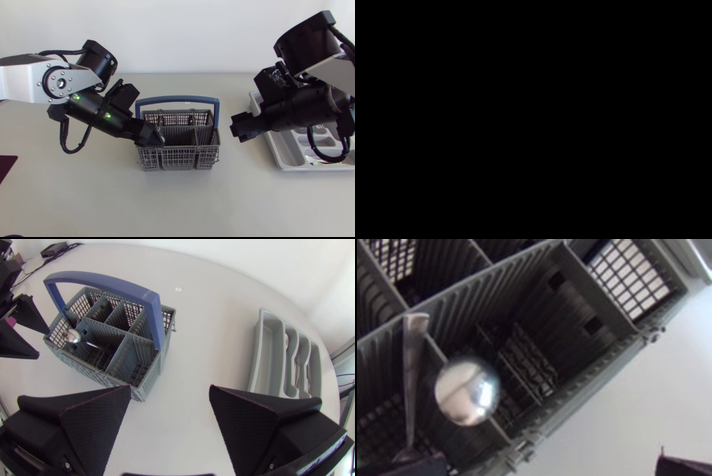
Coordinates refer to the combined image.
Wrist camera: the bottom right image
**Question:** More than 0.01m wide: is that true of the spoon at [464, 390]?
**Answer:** Yes.

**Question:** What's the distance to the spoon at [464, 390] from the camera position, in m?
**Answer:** 0.145m.

